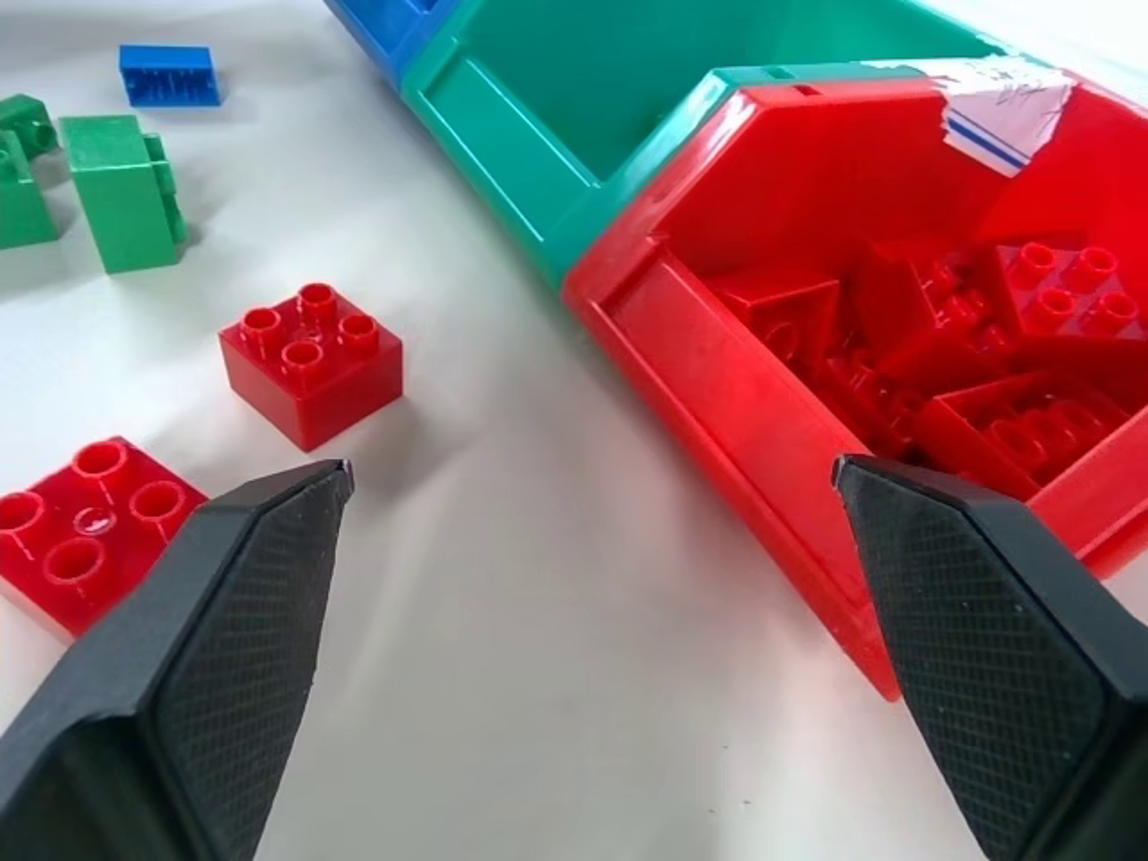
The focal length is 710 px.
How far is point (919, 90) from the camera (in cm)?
18.2
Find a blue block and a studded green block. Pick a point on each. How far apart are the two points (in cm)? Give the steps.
Blue block: pixel (165, 76), depth ~ 25.5 cm
Studded green block: pixel (33, 142), depth ~ 22.1 cm
Offset in the image plane ~ 4.4 cm
Depth offset = 25.5 - 22.1 = 3.4 cm
Distance = sqrt(offset in the image plane**2 + depth offset**2) = sqrt(4.4**2 + 3.4**2) = 5.6 cm
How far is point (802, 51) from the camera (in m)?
0.277
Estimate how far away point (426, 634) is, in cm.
14.2
